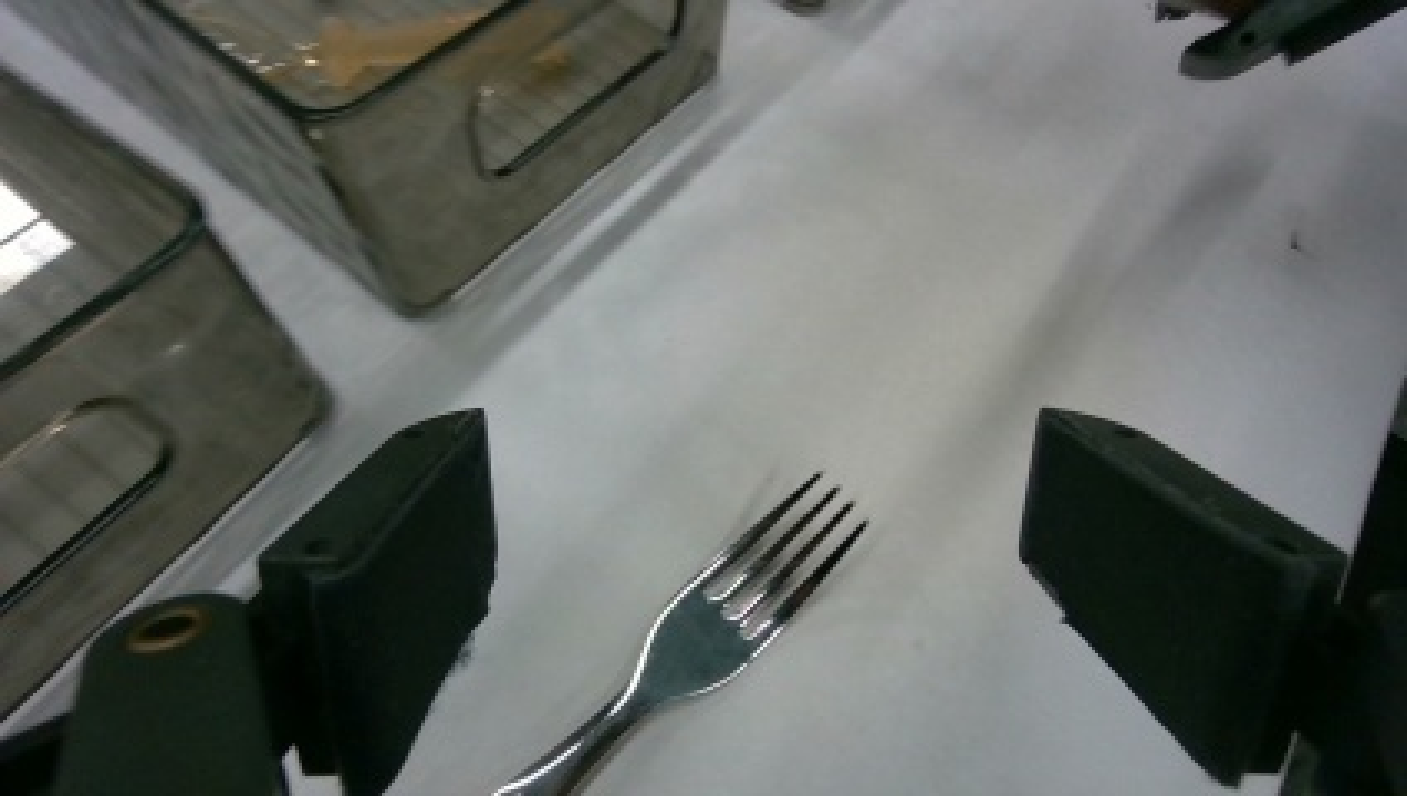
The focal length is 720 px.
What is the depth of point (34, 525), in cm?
17.2
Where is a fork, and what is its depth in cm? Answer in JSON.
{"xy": [725, 618], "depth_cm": 17.9}
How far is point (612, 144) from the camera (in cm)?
23.3
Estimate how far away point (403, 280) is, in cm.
19.3
